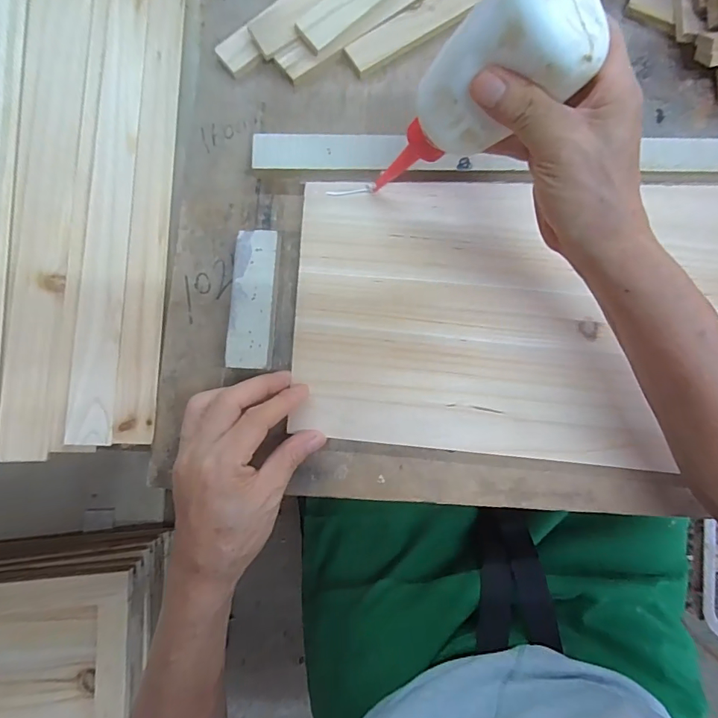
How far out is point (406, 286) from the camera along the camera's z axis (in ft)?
1.110

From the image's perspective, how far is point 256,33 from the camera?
1.160 ft

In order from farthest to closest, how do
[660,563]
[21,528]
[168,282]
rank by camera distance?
[21,528] > [660,563] > [168,282]

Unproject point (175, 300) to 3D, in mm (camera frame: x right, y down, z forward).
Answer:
(-141, -46, 352)

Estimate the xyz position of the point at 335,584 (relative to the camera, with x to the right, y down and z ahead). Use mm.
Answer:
(-20, 205, 417)

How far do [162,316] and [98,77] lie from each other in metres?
0.190

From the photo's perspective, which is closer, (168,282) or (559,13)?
(559,13)

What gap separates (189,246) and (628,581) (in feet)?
1.561

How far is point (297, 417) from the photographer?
1.093 feet

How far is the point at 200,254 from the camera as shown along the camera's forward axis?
0.356 m

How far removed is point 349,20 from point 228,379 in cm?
30.4

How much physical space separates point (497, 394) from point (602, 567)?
0.663 feet

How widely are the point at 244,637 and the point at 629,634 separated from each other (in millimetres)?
907

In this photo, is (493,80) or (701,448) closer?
(493,80)

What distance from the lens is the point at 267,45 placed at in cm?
35.5

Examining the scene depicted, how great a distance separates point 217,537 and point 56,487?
0.484 meters

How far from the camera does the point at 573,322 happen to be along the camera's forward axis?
33.5cm

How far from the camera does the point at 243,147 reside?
36.3 centimetres

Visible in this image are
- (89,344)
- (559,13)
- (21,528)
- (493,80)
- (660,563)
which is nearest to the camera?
(559,13)

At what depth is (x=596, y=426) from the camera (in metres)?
0.332

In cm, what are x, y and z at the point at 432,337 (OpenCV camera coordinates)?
(5.7, -1.7, 33.6)

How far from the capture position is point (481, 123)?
24.4 cm

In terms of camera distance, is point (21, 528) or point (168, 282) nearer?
point (168, 282)
